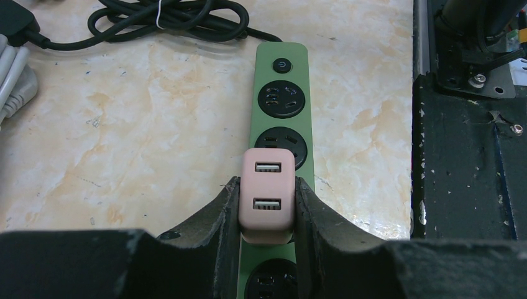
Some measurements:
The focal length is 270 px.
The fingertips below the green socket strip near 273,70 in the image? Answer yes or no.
Yes.
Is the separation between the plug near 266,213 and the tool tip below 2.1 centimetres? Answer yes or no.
No.
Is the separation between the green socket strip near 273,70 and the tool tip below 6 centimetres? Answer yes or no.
No.
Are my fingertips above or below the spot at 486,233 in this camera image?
Above.
